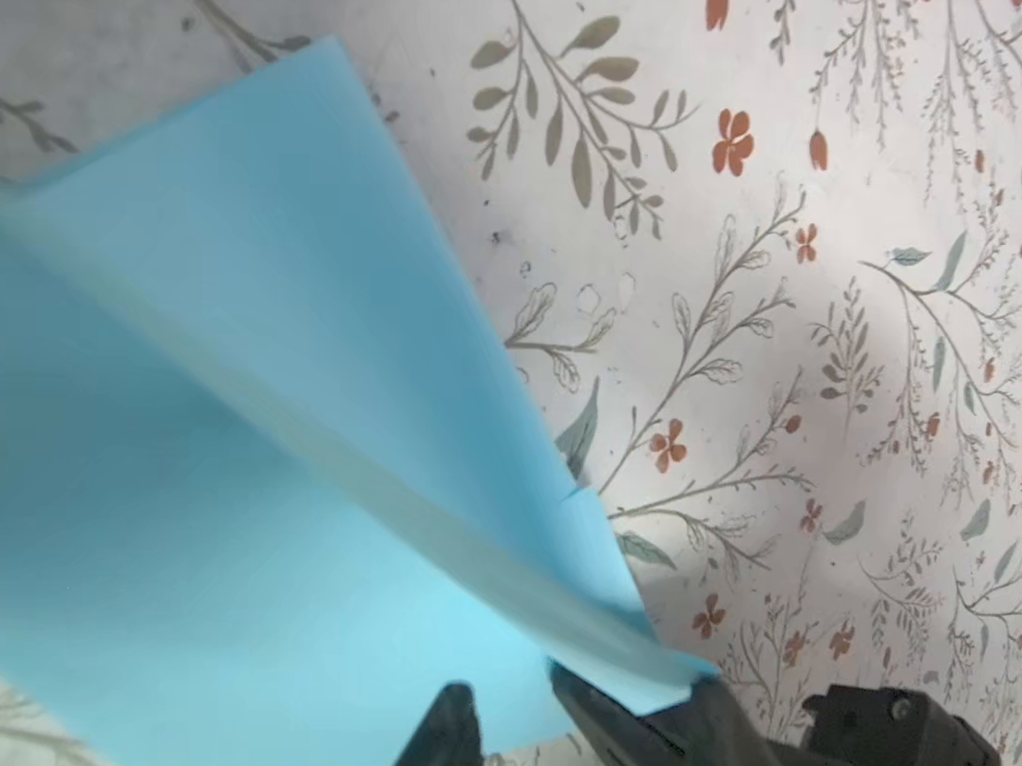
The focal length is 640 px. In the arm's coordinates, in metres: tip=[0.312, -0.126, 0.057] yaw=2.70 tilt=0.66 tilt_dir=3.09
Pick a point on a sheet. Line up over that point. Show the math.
Sheet: pixel (780, 56)
Where the gripper would land: (428, 552)
Gap right in the image ≈ 0.109 m
Gap up in the image ≈ 0.107 m
Image right, in the arm's axes = (cos(yaw), sin(yaw)) = (cos(2.70), sin(2.70)) = (-0.904, 0.427)
Image up, in the arm's axes = (-sin(yaw), cos(yaw)) = (-0.427, -0.904)
Move = gap right * image right + gap up * image up = 0.109 * (-0.904, 0.427) + 0.107 * (-0.427, -0.904) = (-0.144, -0.050) m
Goal = tip + move = (0.312, -0.126) + (-0.144, -0.050) = (0.168, -0.176) m
Distance to move = sqrt((-0.144)^2 + (-0.050)^2) = 0.152 m
Lined up already (within 0.02 m)? 0.152 >= 0.02, so no
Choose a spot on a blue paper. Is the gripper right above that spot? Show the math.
Blue paper: pixel (153, 416)
Where the gripper would land: (428, 552)
Gap right in the image ≈ -0.045 m
Gap up in the image ≈ 0.039 m
Image right, in the arm's axes = (cos(yaw), sin(yaw)) = (cos(2.70), sin(2.70)) = (-0.904, 0.427)
Image up, in the arm's axes = (-sin(yaw), cos(yaw)) = (-0.427, -0.904)
Move = gap right * image right + gap up * image up = -0.045 * (-0.904, 0.427) + 0.039 * (-0.427, -0.904) = (0.024, -0.054) m
Goal = tip + move = (0.312, -0.126) + (0.024, -0.054) = (0.336, -0.180) m
Distance to move = sqrt(0.024^2 + (-0.054)^2) = 0.059 m
Lined up (within 0.02 m)? 0.059 >= 0.02, so no
